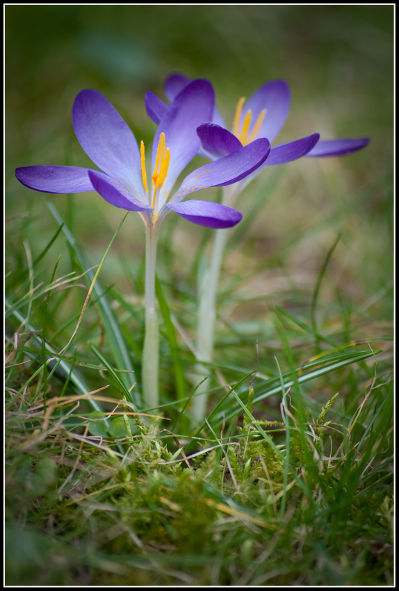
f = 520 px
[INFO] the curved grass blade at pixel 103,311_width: 4mm
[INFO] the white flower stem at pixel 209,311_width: 6mm
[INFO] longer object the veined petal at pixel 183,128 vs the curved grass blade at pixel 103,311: the curved grass blade
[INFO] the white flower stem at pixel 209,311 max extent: 79mm
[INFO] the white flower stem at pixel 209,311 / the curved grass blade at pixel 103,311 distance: 35mm
